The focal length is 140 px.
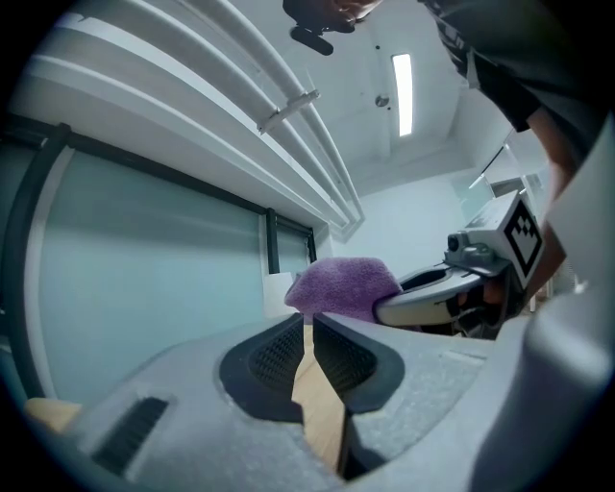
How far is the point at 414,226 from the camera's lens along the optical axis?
92.11 inches

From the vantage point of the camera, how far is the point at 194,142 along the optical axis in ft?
1.696

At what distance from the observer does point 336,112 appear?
5.723 ft

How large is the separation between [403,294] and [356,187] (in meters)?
3.377

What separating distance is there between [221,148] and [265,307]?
0.880 m

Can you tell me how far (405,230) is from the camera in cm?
242.1

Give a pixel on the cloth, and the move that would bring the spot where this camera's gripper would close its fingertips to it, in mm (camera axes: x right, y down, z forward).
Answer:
[341,285], offset (23, -13, 26)

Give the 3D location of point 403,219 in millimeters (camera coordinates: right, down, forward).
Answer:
(1785, -464, 2471)

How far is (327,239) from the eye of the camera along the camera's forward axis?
83.08 inches

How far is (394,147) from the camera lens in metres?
2.578

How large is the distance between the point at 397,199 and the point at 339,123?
1782 millimetres

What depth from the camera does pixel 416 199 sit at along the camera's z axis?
2.376 m

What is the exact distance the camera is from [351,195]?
182.5 centimetres

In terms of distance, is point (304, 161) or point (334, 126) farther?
point (334, 126)

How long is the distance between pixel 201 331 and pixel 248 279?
20.14 inches

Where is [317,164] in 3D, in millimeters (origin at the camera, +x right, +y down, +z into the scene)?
(69, -691, 1171)

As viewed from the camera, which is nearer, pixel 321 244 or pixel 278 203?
pixel 278 203
